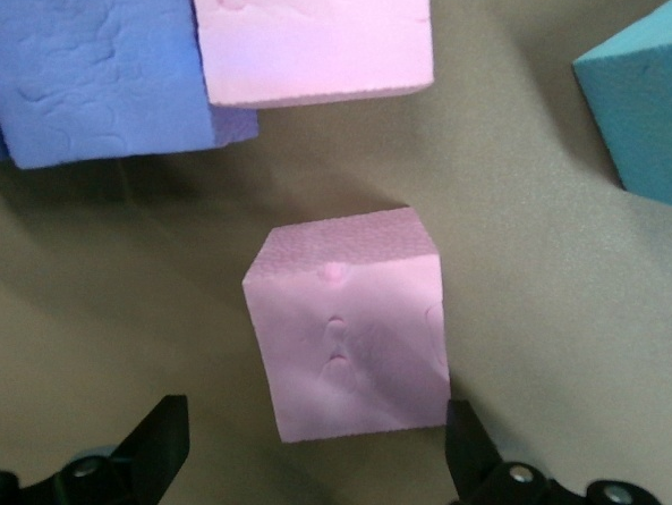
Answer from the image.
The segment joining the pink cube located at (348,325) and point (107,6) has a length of 107 mm.
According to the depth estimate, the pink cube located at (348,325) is 136 mm from the camera.
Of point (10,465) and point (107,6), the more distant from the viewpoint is point (10,465).
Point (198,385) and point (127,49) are 155 mm apart.
